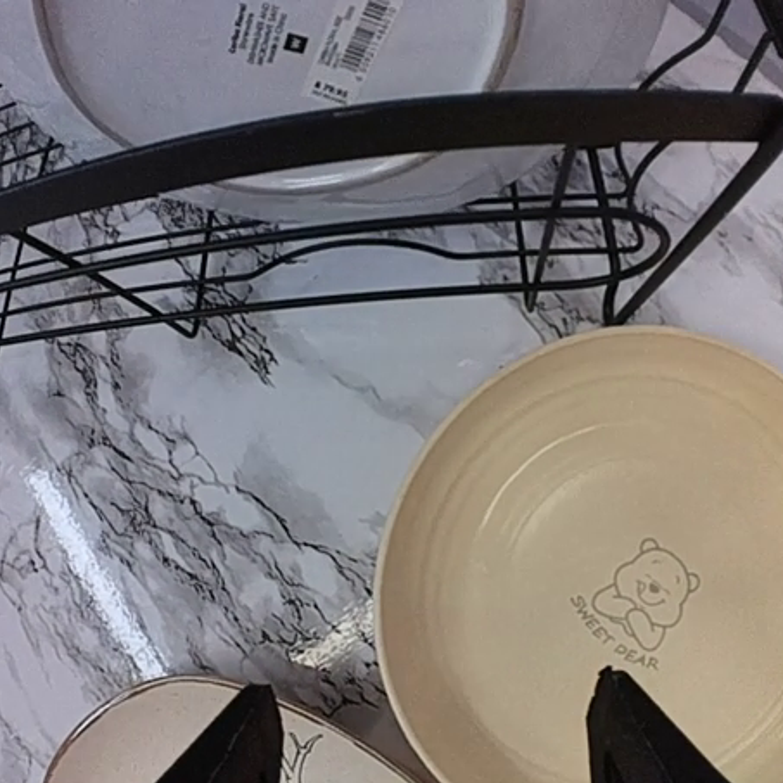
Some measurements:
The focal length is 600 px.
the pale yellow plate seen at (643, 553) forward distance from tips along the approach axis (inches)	4.2
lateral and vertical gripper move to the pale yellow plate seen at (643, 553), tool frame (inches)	3.3 right, 2.3 down
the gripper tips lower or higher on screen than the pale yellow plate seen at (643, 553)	lower
